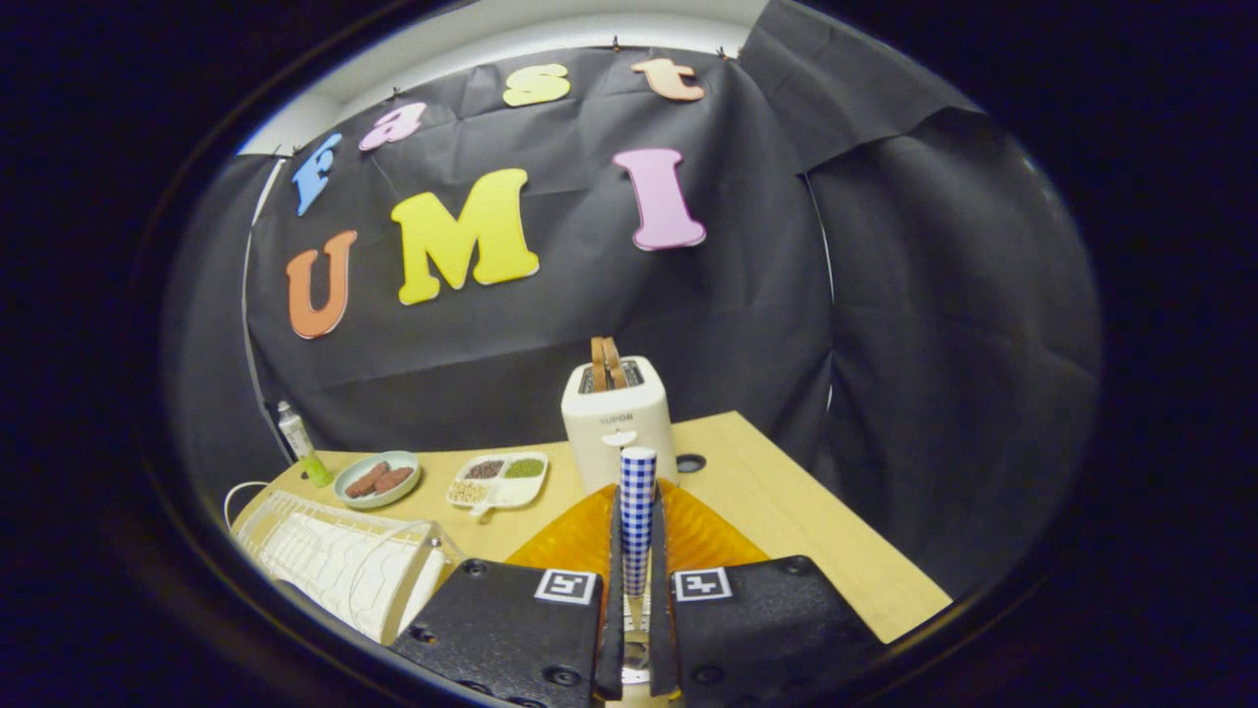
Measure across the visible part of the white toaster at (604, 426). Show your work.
Real size ≈ 12.1 cm
Edges: (567, 433), (669, 416)
Size in pixels = sqrt((669 - 567)^2 + (433 - 416)^2) = 103 px
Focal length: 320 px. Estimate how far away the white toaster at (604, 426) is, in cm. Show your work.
Depth = focal length * real size / size in pixels = 320 * 12.1 / 103 = 37.6 cm
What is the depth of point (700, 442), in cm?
61.2
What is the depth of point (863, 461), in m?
0.616
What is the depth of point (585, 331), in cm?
67.5
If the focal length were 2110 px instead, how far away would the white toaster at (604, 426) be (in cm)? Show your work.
Depth = focal length * real size / size in pixels = 2110 * 12.1 / 103 = 247.9 cm
